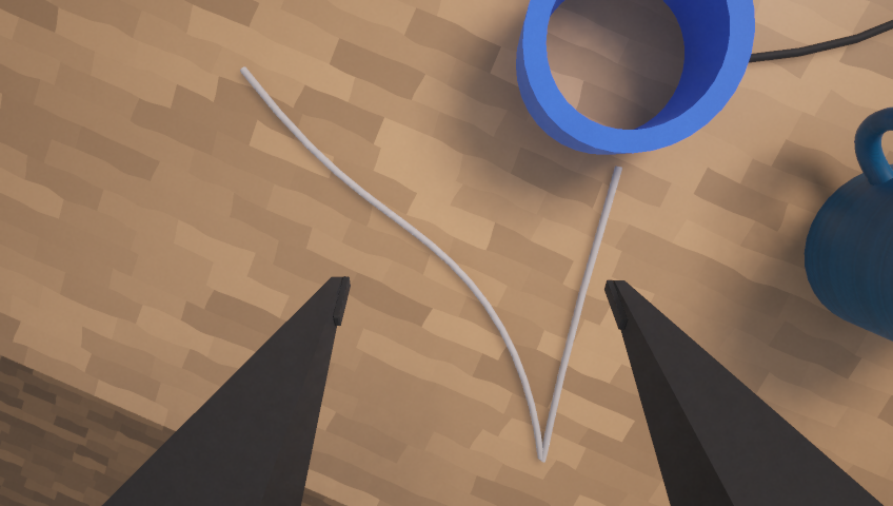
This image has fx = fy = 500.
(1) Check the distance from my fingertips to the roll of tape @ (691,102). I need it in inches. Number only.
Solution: 5.4
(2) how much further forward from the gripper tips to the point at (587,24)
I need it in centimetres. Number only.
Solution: 15.1
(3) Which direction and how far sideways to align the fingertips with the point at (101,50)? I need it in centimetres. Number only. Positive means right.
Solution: -20.4
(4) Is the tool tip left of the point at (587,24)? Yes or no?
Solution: Yes.
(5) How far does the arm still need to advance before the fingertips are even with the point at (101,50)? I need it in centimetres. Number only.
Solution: 16.2
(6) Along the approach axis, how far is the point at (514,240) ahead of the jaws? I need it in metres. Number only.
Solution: 0.101
